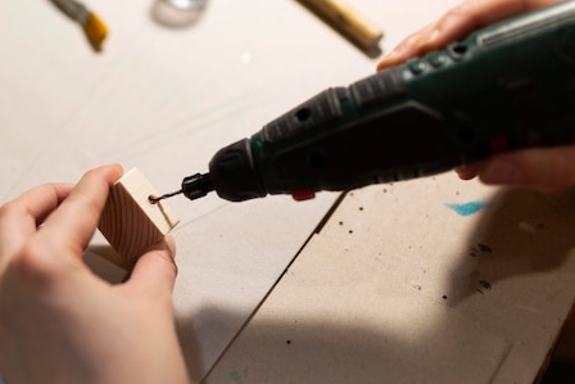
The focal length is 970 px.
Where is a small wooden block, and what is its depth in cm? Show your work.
Pixel: (135, 216)
Endpoints: (132, 260), (135, 168)
Apparent size = √((135 − 132)² + (260 − 168)²) = 92 px
Real size ≈ 4.8 cm
Depth = focal length × real size / apparent size = 970 × 4.8 / 92 = 50.6 cm
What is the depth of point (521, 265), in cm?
53.6
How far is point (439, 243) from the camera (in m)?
0.55
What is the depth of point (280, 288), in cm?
53.8
